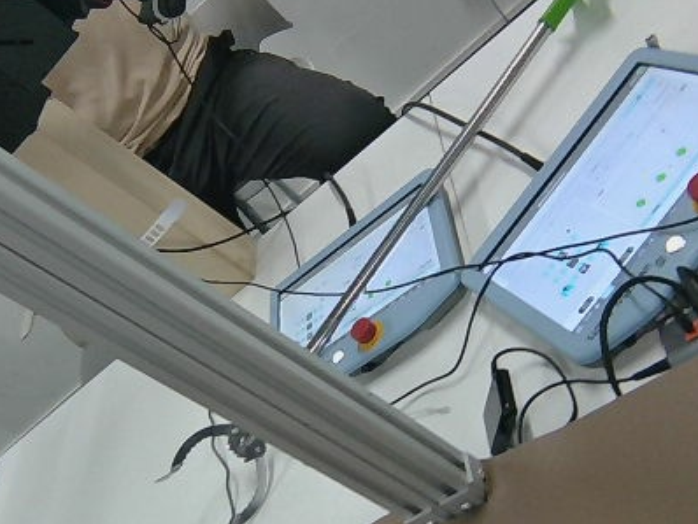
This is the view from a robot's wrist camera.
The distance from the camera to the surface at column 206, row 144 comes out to 151 cm.
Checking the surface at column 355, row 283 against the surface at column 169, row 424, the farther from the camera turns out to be the surface at column 169, row 424.
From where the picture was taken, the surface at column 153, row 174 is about 121 cm away.
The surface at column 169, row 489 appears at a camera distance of 111 cm.
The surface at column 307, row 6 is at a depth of 234 cm.
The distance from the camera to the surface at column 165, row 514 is 108 cm.
